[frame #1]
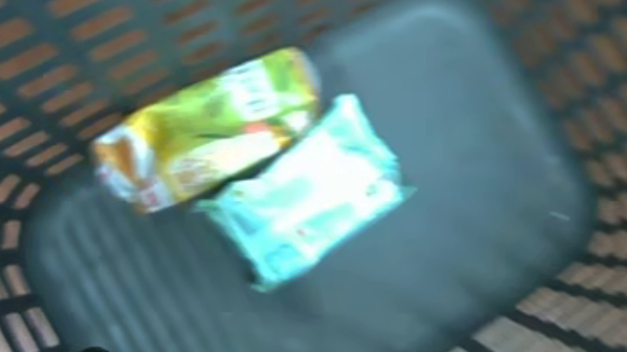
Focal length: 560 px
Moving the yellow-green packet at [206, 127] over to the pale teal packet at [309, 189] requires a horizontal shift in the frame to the right.
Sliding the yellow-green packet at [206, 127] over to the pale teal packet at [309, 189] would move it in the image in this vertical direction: down.
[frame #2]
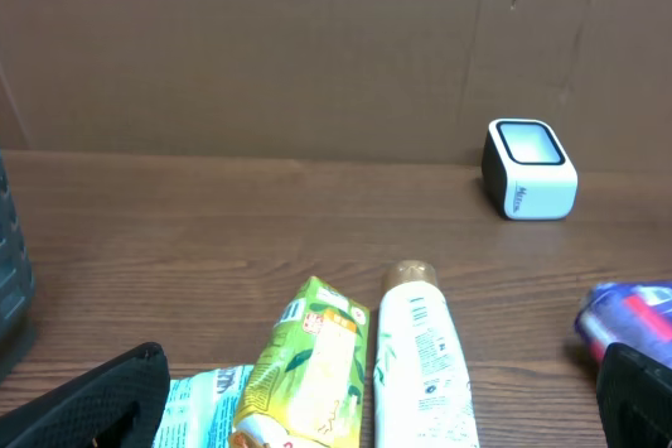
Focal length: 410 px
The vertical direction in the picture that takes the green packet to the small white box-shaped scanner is up.
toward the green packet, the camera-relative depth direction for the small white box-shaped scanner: closer
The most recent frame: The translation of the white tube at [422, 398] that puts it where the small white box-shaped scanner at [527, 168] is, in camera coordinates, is 15.1 cm to the right, 16.4 cm up and 24.3 cm forward.
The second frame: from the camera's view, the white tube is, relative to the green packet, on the right.
